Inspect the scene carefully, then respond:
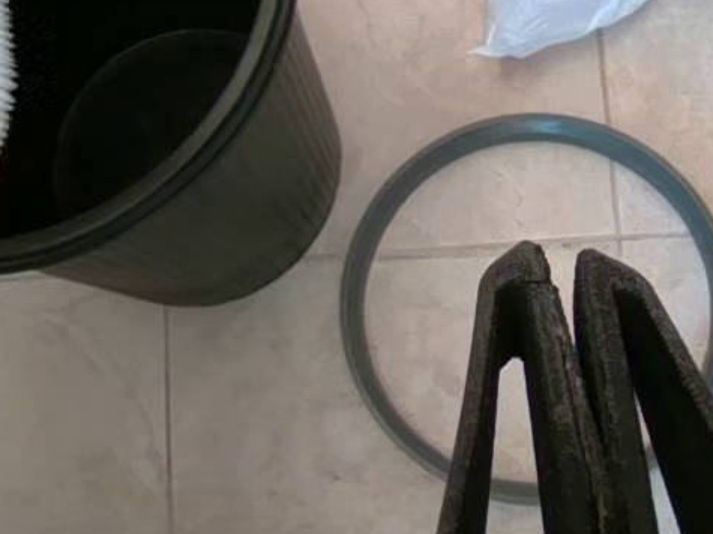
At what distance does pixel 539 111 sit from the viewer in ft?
2.146

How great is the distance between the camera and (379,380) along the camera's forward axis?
0.637 m

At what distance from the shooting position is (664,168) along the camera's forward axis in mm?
626

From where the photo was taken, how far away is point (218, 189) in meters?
0.426

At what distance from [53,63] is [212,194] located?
282 millimetres

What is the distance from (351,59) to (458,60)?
74 millimetres

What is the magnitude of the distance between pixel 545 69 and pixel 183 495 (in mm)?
374

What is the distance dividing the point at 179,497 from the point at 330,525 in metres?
0.101

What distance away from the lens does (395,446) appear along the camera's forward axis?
62.5 centimetres

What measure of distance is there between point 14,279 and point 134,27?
0.187 metres

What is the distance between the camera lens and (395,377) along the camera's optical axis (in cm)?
63.6

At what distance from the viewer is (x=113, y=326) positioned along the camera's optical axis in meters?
0.666

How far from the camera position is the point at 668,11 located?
65.3 cm

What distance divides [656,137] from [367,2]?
22.4 centimetres

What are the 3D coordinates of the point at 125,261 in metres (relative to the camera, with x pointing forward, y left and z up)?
(0.441, 0.099, 0.002)

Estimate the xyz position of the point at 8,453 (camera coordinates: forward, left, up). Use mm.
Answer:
(659, 224, -123)

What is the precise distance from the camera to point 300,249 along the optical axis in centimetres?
64.1

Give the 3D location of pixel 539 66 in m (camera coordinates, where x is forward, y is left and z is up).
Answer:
(0.660, -0.127, 0.138)
